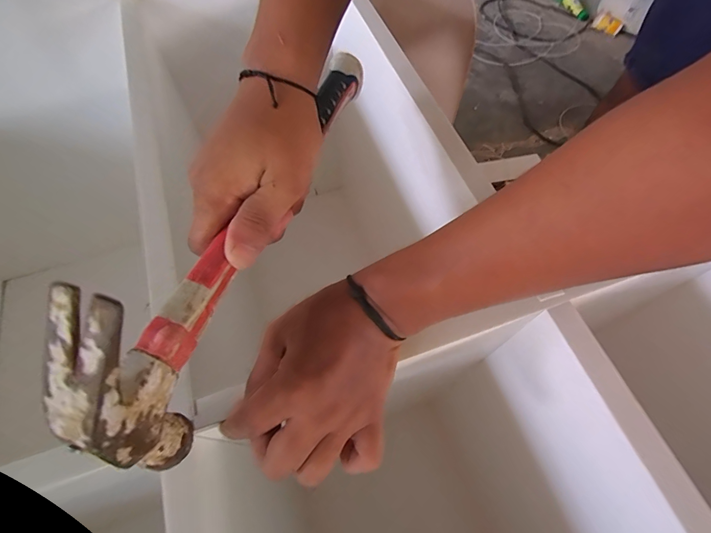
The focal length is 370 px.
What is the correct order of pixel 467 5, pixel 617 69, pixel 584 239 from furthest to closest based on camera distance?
pixel 617 69
pixel 467 5
pixel 584 239

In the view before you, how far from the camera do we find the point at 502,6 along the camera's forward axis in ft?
4.81

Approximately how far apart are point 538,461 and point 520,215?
671mm

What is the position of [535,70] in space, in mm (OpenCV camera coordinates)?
(618, -674, 1273)

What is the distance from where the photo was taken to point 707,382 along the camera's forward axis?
20.61 inches

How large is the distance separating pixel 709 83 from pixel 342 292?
19.1 centimetres

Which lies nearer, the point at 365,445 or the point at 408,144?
the point at 365,445

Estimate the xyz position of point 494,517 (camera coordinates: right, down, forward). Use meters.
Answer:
(0.239, 0.433, 0.636)

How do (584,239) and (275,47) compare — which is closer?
(584,239)

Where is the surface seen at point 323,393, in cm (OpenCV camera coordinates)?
(-1.8, 7.0, 20.3)

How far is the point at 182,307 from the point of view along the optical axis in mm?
191

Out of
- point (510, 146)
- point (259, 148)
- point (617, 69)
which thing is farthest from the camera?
point (617, 69)

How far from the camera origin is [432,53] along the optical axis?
0.68 meters

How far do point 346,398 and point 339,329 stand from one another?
3.9 centimetres

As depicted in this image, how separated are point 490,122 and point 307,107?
1.15 metres

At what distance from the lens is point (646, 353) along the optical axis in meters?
0.58

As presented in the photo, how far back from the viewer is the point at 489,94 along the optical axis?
1204 mm

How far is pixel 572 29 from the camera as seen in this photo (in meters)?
1.36

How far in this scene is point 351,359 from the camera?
0.719 feet

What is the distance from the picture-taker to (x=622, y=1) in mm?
1326

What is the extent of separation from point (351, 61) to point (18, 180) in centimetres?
79.0

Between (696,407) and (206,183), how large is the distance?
0.68 meters
